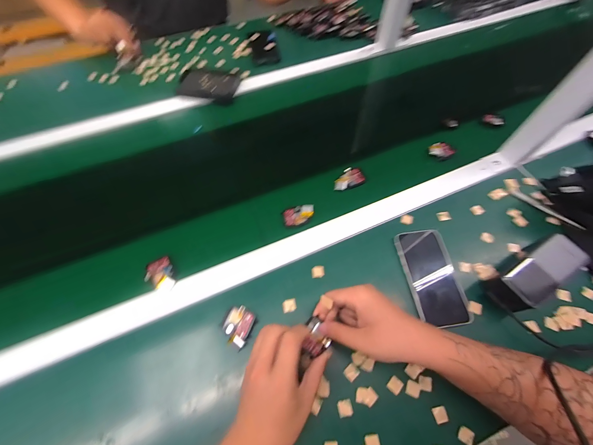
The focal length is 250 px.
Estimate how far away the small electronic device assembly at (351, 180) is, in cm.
47.5
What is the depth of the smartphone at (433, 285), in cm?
38.5
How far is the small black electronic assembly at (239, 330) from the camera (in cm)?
34.9
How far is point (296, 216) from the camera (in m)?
0.43
